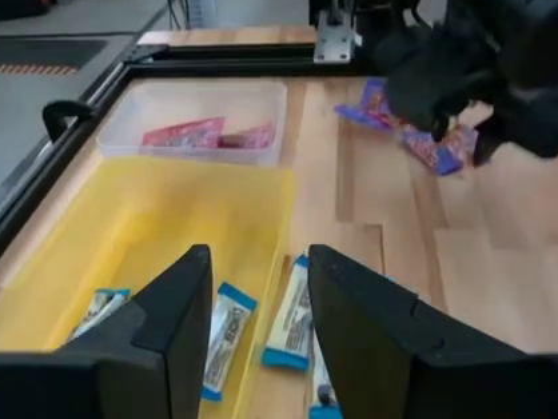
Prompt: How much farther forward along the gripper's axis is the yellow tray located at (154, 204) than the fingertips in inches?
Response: 12.2

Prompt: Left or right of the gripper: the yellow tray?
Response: left

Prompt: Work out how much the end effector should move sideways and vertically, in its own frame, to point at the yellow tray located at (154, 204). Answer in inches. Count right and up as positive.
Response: -3.1, -4.4

